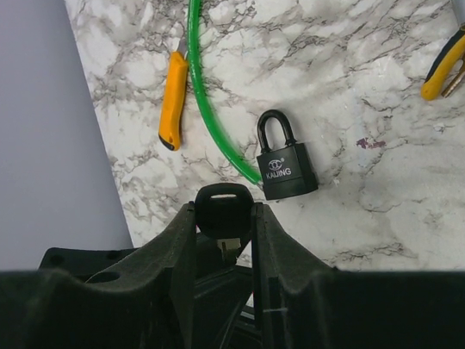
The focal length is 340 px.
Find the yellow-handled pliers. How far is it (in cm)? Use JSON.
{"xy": [455, 50], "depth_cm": 21.6}
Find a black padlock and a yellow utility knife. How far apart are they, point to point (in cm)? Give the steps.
Black padlock: pixel (288, 175), depth ≈ 32.3 cm
Yellow utility knife: pixel (176, 82), depth ≈ 41.9 cm
Gap across the image ≈ 17.1 cm
Depth gap = 41.9 − 32.3 = 9.6 cm
Straight-line distance = √(gap across the image² + depth gap²) = √(17.1² + 9.6²) = 19.6 cm
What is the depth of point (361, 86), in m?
0.279
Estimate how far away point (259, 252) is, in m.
0.097
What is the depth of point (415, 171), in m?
0.267
